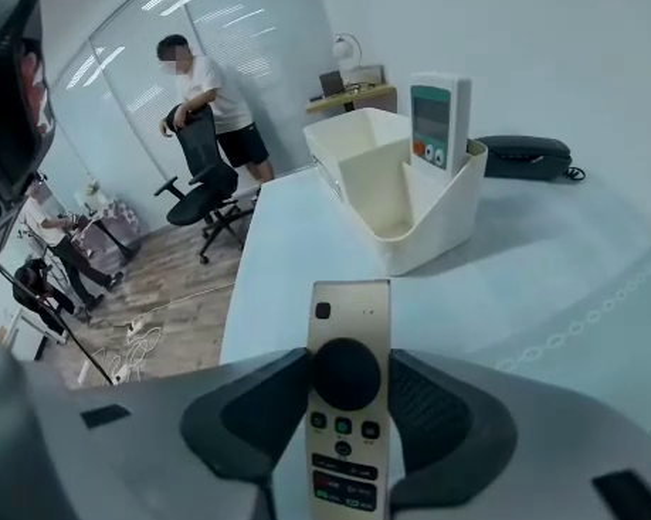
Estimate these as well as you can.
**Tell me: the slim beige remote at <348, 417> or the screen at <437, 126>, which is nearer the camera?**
Closer: the slim beige remote

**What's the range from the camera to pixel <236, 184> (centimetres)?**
Close to 158.3 centimetres.

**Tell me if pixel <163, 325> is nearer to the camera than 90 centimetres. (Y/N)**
N

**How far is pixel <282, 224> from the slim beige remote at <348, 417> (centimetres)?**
Around 28.6 centimetres.

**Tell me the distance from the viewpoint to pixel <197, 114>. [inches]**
Its depth is about 48.8 inches.

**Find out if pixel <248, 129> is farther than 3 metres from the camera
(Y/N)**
N

